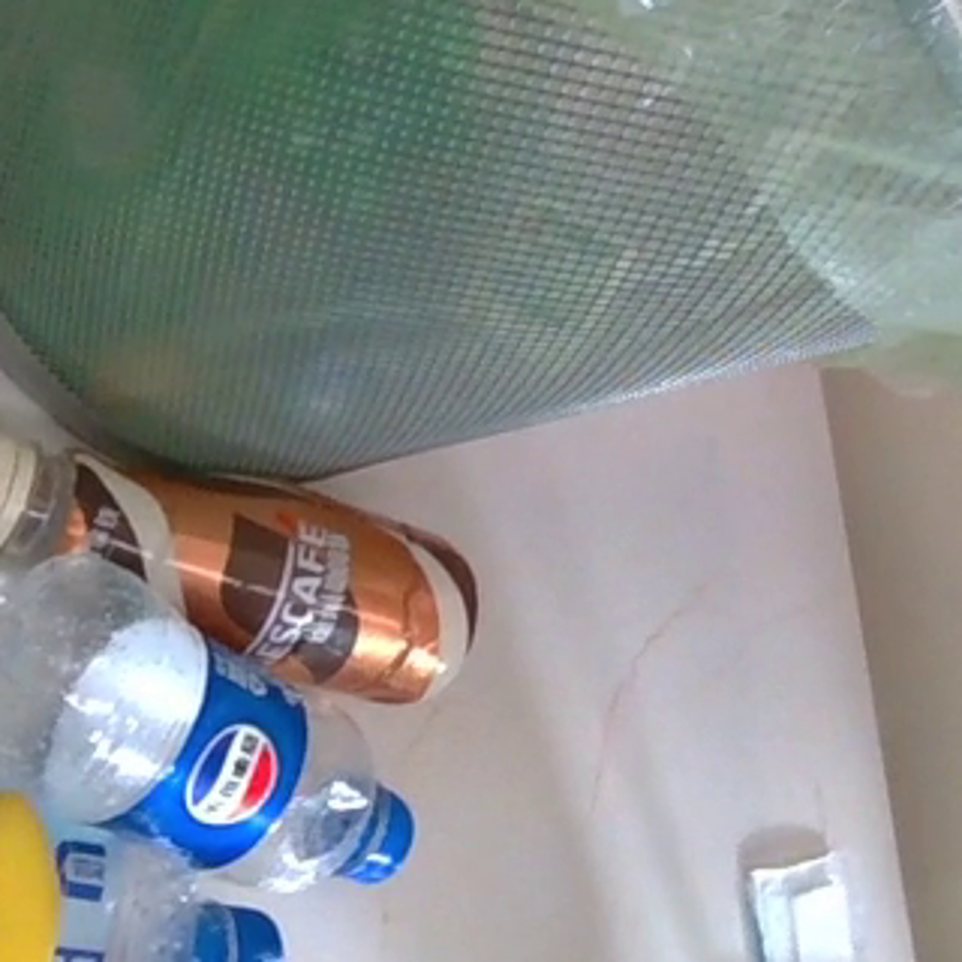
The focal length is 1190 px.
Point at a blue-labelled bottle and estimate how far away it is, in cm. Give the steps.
Position in the image: (97, 707)
Opposite edges: (145, 833), (227, 652)
Apparent span = √((227 - 145)² + (833 - 652)²) = 199 px
Real span ≈ 4.8 cm
Depth = focal length · real span / apparent span = 1190 · 4.8 / 199 = 28.7 cm
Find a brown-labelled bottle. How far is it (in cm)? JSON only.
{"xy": [344, 596], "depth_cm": 35.2}
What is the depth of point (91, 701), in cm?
27.9
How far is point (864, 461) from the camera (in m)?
0.860
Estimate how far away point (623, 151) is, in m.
0.221
